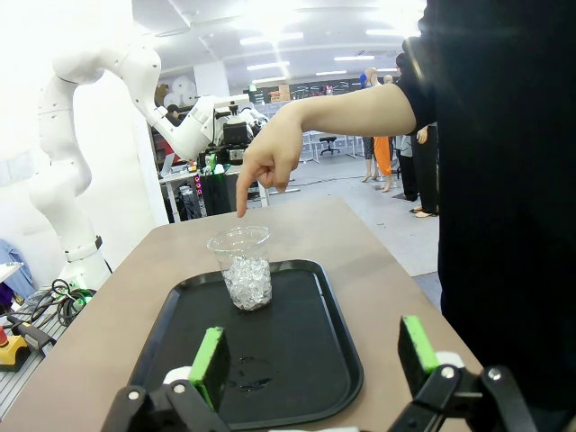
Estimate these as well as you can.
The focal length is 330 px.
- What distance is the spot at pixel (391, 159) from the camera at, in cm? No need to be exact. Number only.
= 466
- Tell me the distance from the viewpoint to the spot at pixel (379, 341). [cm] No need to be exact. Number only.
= 34
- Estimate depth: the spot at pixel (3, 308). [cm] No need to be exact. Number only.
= 165
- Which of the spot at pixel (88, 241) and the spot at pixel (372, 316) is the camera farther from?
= spot at pixel (88, 241)
